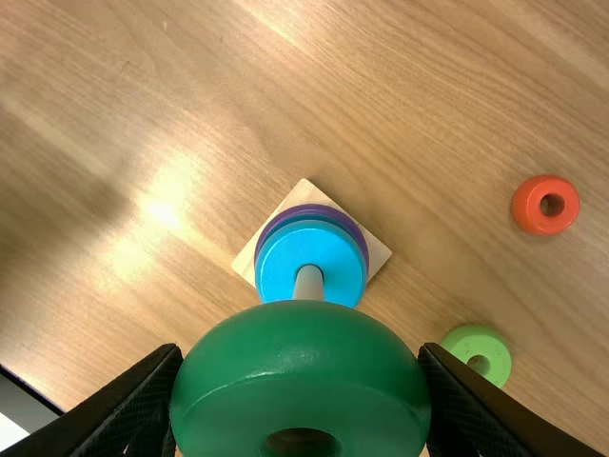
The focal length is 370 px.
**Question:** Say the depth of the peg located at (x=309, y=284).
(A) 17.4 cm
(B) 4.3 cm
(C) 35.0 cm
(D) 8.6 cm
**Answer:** A

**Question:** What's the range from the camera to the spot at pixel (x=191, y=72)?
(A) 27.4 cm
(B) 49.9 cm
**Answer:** A

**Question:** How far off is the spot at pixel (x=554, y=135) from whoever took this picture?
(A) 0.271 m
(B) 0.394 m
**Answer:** A

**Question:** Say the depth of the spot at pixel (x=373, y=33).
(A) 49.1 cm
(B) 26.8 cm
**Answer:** B

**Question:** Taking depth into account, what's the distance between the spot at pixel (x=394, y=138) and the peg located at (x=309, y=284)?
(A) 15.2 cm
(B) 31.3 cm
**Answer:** A

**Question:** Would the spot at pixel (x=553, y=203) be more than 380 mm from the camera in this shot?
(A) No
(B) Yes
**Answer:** A

